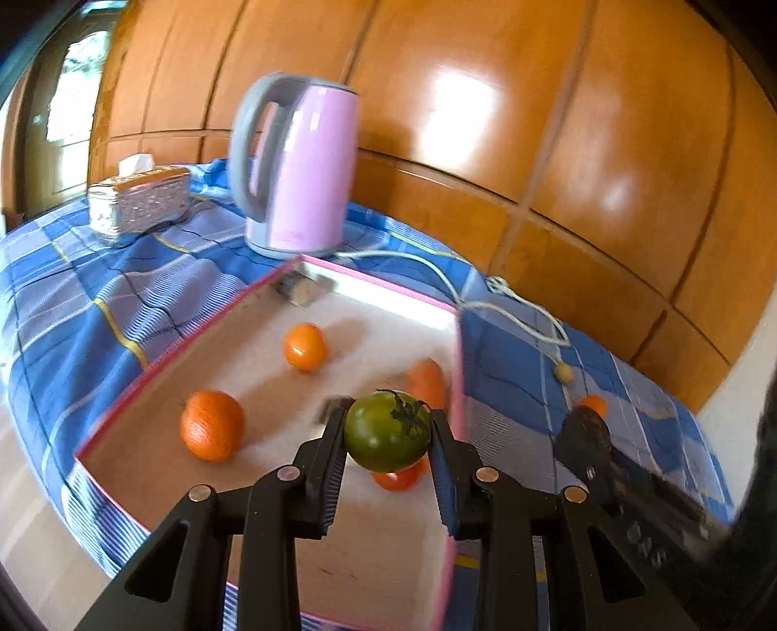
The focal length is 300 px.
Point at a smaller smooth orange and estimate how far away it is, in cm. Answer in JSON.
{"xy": [304, 347], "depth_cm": 20.5}
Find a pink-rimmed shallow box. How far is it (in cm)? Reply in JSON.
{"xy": [379, 283], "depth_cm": 32.3}
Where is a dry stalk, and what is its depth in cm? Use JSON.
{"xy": [410, 414], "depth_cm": 10.0}
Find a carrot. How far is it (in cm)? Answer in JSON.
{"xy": [426, 383], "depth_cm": 21.1}
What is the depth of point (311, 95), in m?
0.250
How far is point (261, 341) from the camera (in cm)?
23.1
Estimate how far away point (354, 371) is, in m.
0.239
